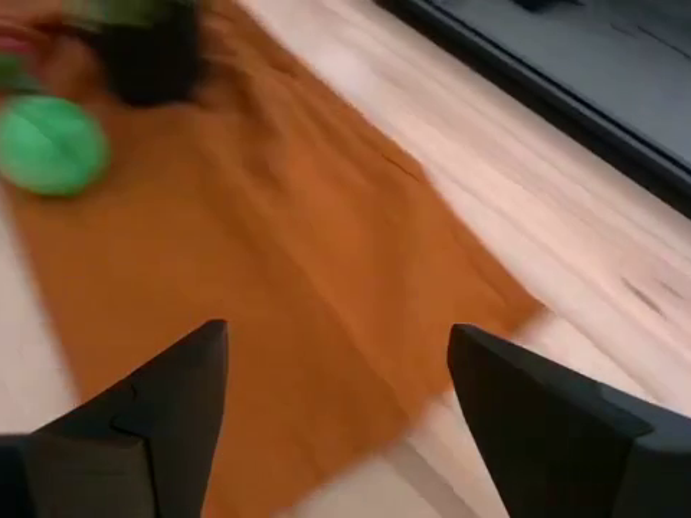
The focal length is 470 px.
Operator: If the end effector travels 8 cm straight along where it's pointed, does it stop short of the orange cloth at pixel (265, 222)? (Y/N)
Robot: Y
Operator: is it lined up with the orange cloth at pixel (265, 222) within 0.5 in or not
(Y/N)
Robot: N
